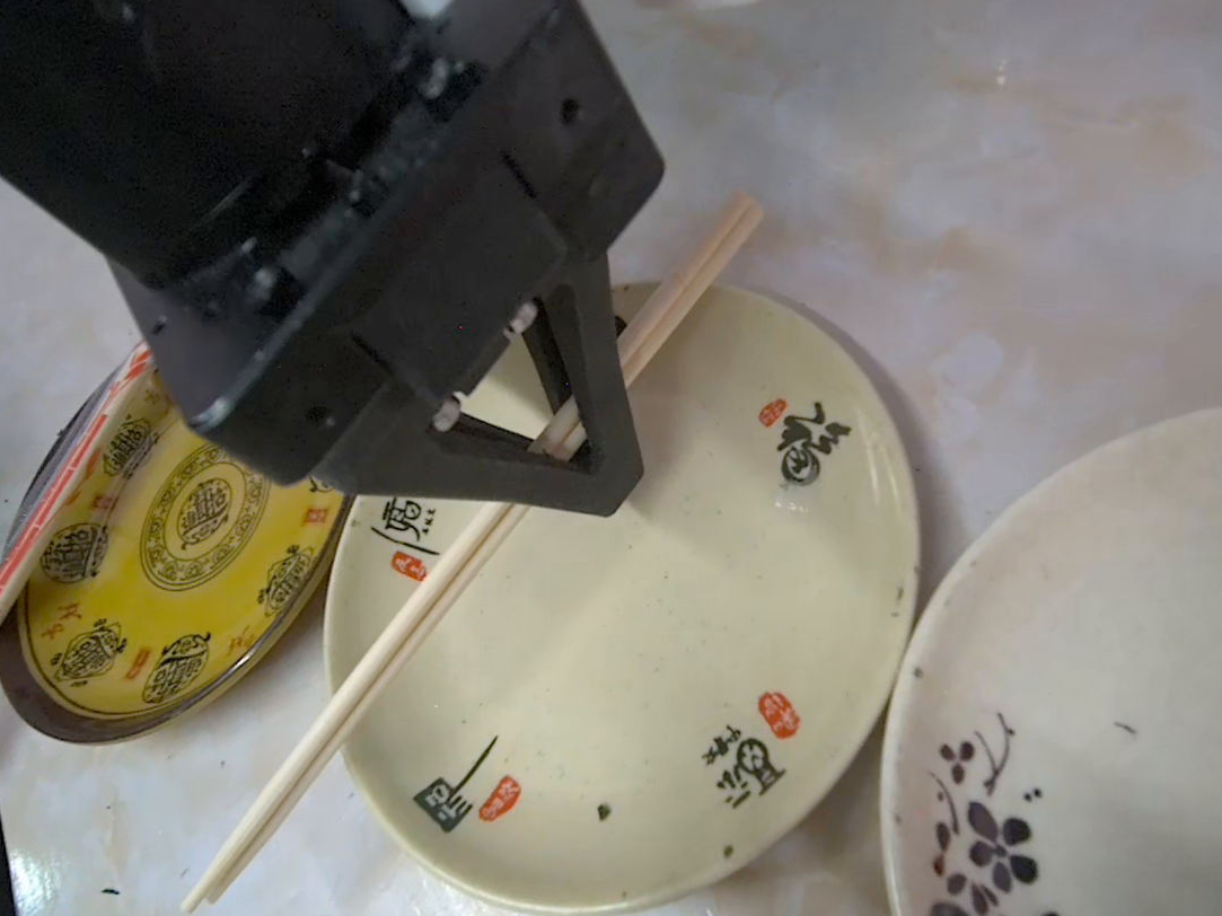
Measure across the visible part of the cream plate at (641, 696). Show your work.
Real size ≈ 13.4 cm
Edges: (481, 895), (880, 402)
Size in the image = √((880 - 481)² + (895 - 402)²) = 634 px
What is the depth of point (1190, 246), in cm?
18.3
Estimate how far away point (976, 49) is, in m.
0.232
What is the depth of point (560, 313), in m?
0.146
